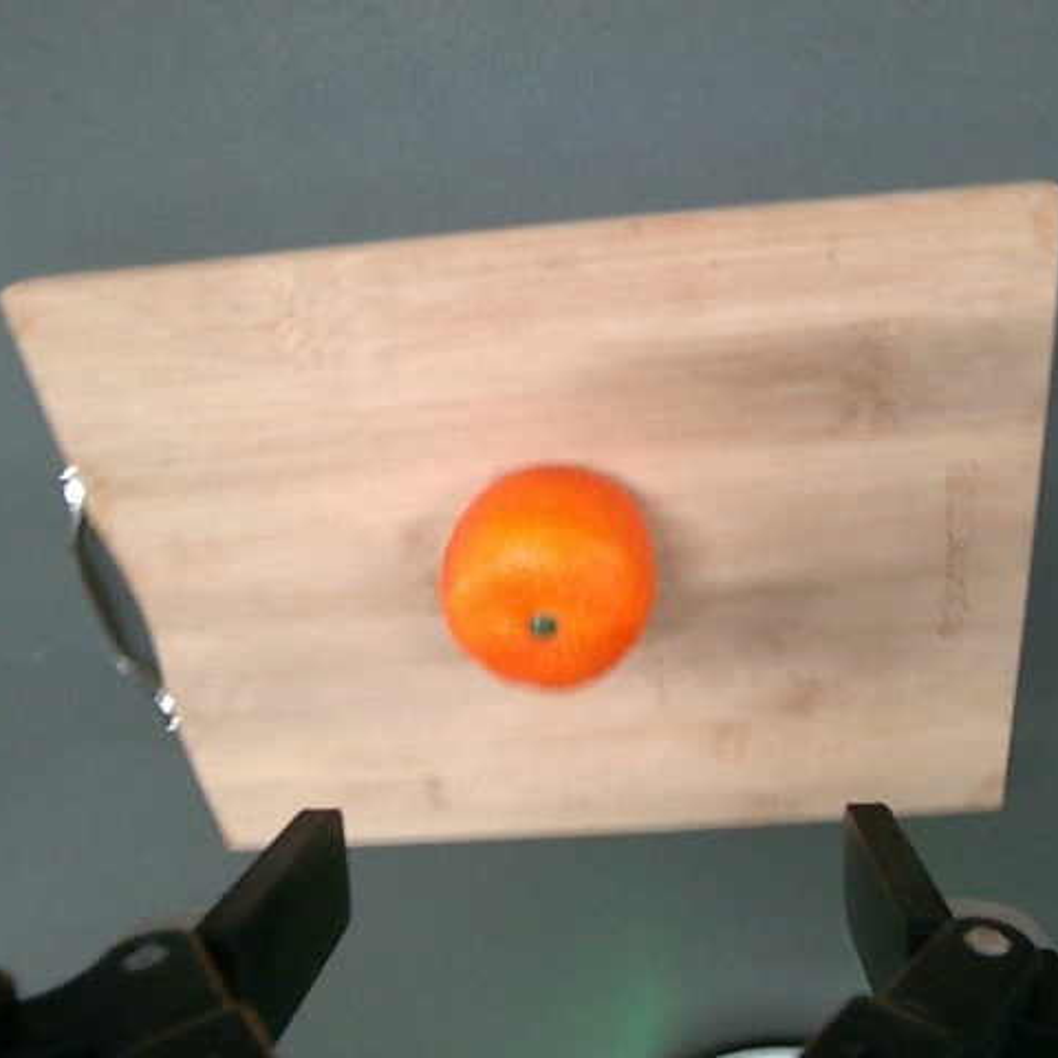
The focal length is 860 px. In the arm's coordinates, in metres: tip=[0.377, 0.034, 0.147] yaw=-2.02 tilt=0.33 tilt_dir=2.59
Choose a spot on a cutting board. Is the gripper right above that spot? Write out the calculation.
Cutting board: pixel (810, 380)
Spot straight below the gripper: (627, 611)
Gap right in the image: about 0.057 m
Gap up in the image: about 0.059 m
Image right, in the arm's axes = (cos(yaw), sin(yaw)) = (cos(-2.02), sin(-2.02)) = (-0.434, -0.901)
Image up, in the arm's axes = (-sin(yaw), cos(yaw)) = (0.901, -0.434)
Move = gap right * image right + gap up * image up = 0.057 * (-0.434, -0.901) + 0.059 * (0.901, -0.434) = (0.028, -0.077) m
New position = tip + move = (0.377, 0.034) + (0.028, -0.077) = (0.405, -0.043) m
Distance to move = sqrt(0.028^2 + (-0.077)^2) = 0.082 m
Lined up (within 0.02 m)? 0.082 >= 0.02, so no
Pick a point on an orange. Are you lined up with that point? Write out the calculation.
Orange: pixel (549, 563)
Spot straight below the gripper: (627, 611)
Gap right in the image: about -0.022 m
Gap up in the image: about 0.018 m
Image right, in the arm's axes = (cos(yaw), sin(yaw)) = (cos(-2.02), sin(-2.02)) = (-0.434, -0.901)
Image up, in the arm's axes = (-sin(yaw), cos(yaw)) = (0.901, -0.434)
Move = gap right * image right + gap up * image up = -0.022 * (-0.434, -0.901) + 0.018 * (0.901, -0.434) = (0.026, 0.012) m
New position = tip + move = (0.377, 0.034) + (0.026, 0.012) = (0.403, 0.046) m
Distance to move = sqrt(0.026^2 + 0.012^2) = 0.029 m
Lined up (within 0.02 m)? 0.029 >= 0.02, so no
